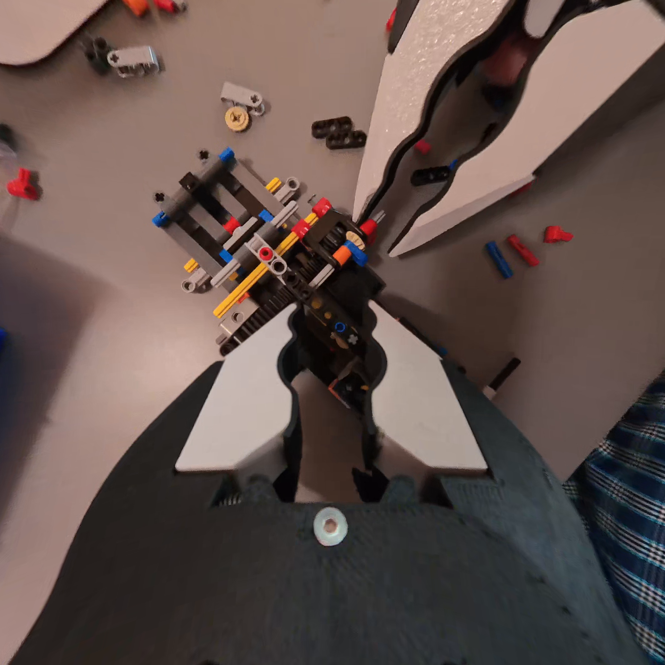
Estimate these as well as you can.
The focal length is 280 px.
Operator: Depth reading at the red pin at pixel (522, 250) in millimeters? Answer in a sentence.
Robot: From where the picture was taken, the red pin at pixel (522, 250) is about 166 millimeters away.
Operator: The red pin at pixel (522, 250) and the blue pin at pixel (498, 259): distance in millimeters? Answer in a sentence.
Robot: The vector from the red pin at pixel (522, 250) to the blue pin at pixel (498, 259) has a length of 16 millimeters.
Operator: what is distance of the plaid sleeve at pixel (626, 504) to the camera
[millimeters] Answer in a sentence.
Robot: The z-distance from the camera to the plaid sleeve at pixel (626, 504) is 161 millimeters.
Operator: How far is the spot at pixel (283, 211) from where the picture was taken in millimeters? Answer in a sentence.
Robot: From the look of it, the spot at pixel (283, 211) is 137 millimeters from the camera.
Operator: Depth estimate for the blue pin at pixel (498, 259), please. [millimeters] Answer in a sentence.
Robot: From the lens, the blue pin at pixel (498, 259) is about 166 millimeters away.
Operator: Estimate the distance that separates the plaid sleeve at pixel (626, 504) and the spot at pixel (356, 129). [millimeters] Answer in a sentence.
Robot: The plaid sleeve at pixel (626, 504) and the spot at pixel (356, 129) sit about 268 millimeters from each other.
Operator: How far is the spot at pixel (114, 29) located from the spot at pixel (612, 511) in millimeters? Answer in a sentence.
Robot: Measured in 3D, the distance from the spot at pixel (114, 29) to the spot at pixel (612, 511) is 397 millimeters.
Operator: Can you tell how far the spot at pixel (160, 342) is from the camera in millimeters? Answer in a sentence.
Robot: Measured from the camera, the spot at pixel (160, 342) is 162 millimeters away.
